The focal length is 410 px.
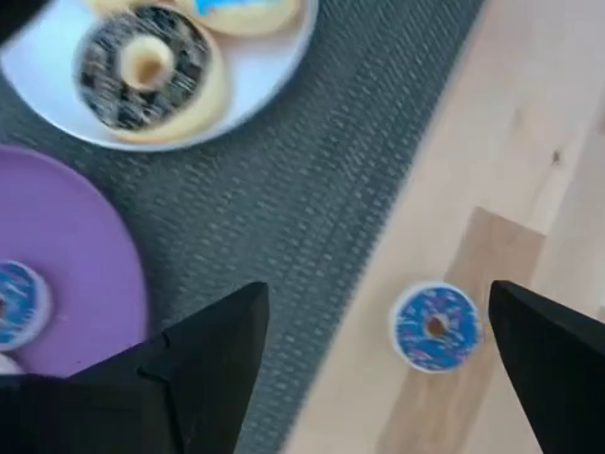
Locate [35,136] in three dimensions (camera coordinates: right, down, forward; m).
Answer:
(-0.163, -0.056, 0.269)

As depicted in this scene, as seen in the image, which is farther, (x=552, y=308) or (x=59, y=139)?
(x=59, y=139)

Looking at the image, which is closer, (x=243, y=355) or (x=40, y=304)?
(x=243, y=355)

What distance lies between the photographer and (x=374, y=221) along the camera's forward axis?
0.795 feet

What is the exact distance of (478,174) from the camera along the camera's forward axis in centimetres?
24.0

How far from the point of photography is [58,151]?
26.6cm

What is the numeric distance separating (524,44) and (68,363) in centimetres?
33.5

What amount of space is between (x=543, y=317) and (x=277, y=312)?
0.179 m

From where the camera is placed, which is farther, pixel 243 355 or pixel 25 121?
pixel 25 121

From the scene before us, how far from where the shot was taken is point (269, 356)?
23.9cm

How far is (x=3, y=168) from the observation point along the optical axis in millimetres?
252

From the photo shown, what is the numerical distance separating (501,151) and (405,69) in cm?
7.9

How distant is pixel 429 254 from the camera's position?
237 mm

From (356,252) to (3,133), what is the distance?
230 mm

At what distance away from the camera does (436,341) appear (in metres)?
0.215

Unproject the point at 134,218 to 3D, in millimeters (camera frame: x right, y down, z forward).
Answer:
(-100, -5, 257)

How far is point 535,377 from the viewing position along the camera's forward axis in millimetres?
80
